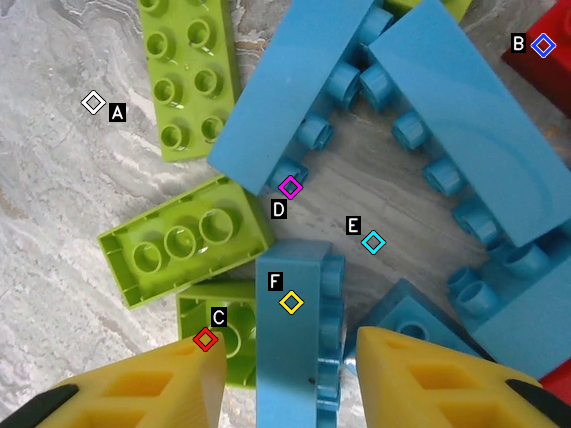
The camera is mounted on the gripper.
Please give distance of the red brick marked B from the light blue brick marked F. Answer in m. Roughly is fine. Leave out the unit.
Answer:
0.10
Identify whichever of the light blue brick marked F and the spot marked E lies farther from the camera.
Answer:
spot marked E
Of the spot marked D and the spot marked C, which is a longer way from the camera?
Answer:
spot marked D
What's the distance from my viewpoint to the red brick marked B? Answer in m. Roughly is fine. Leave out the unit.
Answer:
0.09
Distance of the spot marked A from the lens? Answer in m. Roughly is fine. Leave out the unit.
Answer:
0.14
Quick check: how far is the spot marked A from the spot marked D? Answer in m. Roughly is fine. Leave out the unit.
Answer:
0.10
